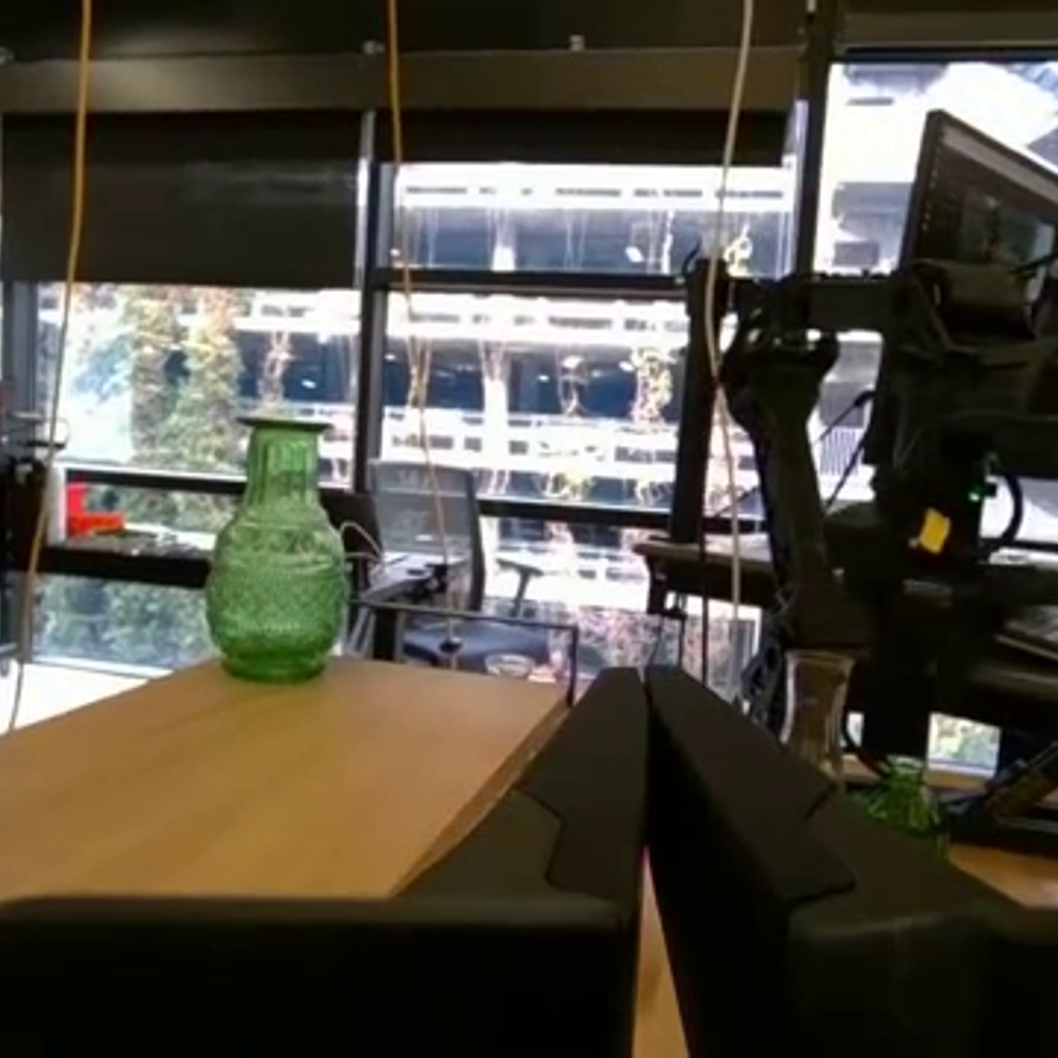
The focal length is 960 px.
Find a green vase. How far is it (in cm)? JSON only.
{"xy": [280, 574], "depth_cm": 48.0}
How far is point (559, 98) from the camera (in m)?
3.102
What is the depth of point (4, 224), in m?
3.436
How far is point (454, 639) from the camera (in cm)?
275.0
